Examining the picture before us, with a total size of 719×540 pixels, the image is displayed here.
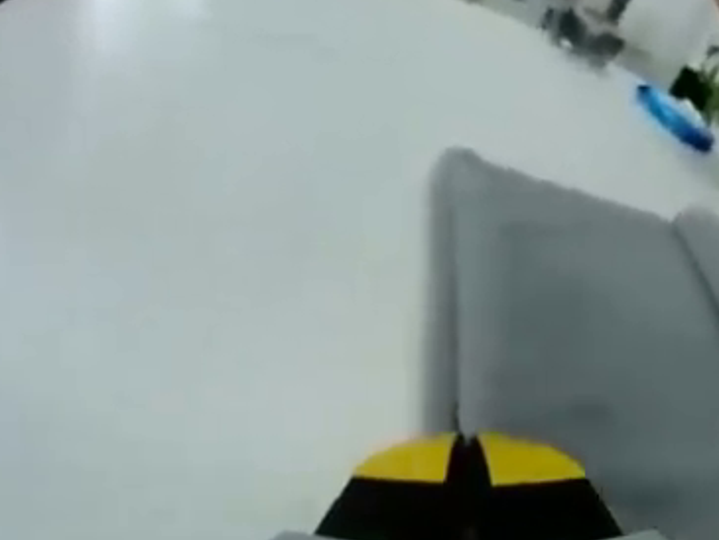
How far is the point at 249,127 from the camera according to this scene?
0.241 meters

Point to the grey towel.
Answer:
[601, 334]

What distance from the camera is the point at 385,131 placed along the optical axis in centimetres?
26.8

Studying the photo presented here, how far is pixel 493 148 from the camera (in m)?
0.287

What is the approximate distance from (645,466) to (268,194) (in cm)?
20.5

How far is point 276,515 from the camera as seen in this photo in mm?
106

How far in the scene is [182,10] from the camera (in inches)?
15.62

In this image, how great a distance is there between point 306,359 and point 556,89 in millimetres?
489

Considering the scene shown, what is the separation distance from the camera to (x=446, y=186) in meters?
0.222

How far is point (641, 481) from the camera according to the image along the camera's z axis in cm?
11.4

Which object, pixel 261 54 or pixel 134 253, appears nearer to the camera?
pixel 134 253

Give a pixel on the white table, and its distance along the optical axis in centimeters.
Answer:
(109,235), 16.4 centimeters

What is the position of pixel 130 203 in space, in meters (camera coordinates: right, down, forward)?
(-0.112, -0.030, 0.179)

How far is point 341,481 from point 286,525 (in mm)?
23

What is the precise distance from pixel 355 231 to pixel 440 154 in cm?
10.1

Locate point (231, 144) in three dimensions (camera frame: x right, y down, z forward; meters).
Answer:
(-0.075, -0.069, 0.225)

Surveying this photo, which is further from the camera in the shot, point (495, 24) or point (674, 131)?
point (495, 24)

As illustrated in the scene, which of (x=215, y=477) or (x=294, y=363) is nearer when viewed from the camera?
(x=215, y=477)

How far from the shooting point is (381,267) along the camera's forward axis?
0.183 meters
